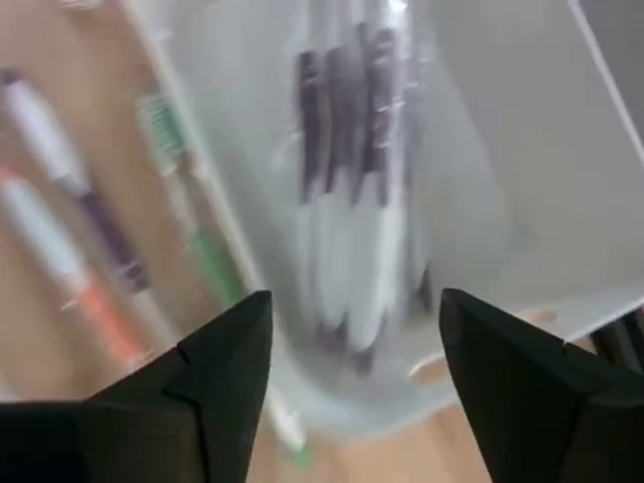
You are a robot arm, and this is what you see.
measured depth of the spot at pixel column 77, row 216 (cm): 19.8
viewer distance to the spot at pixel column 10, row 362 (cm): 19.6
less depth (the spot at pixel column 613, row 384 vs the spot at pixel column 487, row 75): spot at pixel column 613, row 384
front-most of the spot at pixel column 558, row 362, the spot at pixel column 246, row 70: spot at pixel column 558, row 362
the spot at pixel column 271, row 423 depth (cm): 19.7
